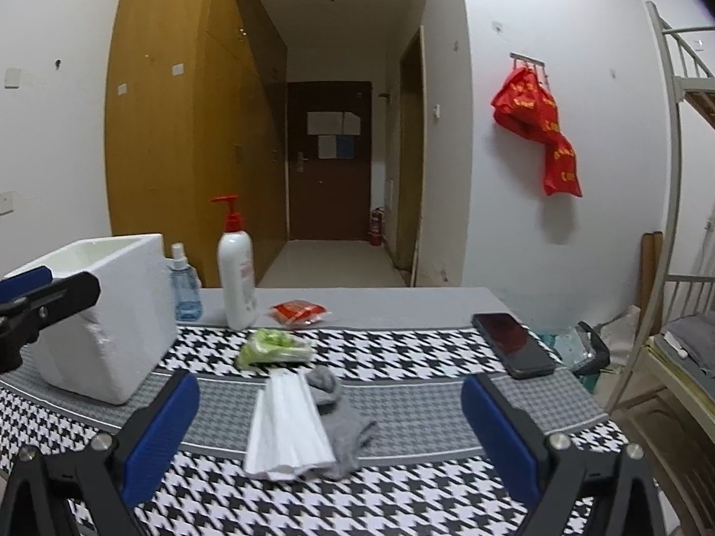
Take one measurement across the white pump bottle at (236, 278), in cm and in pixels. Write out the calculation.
Physical span ≈ 20.1 cm
Endpoints: (229, 194), (241, 329)
Apparent span = √((241 − 229)² + (329 − 194)²) = 136 px
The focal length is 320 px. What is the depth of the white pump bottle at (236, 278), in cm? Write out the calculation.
Distance = focal length × physical span / apparent span = 320 × 20.1 / 136 = 47.3 cm
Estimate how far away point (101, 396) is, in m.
0.285
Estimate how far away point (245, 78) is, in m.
1.925
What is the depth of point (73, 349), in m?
0.262
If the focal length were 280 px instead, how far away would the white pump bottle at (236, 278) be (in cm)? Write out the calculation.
Distance = focal length × physical span / apparent span = 280 × 20.1 / 136 = 41.4 cm
